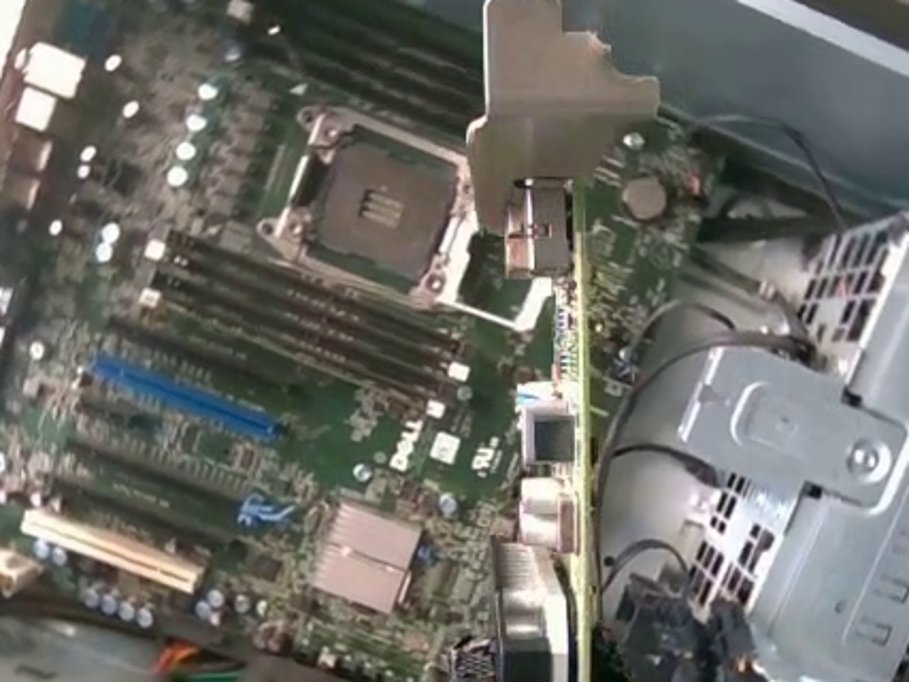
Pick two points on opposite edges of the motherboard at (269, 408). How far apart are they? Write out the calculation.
Physical span ≈ 30.9 cm
Endpoints: (207, 629), (384, 3)
Apparent span = √((384 - 207)² + (629 - 3)²) = 651 px
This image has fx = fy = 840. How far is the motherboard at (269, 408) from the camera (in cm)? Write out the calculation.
Distance = focal length × physical span / apparent span = 840 × 30.9 / 651 = 39.9 cm
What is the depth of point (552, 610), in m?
0.135
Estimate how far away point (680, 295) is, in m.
0.414
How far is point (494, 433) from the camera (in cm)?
40.9
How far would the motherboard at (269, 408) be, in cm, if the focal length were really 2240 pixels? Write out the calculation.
Distance = focal length × physical span / apparent span = 2240 × 30.9 / 651 = 106.3 cm
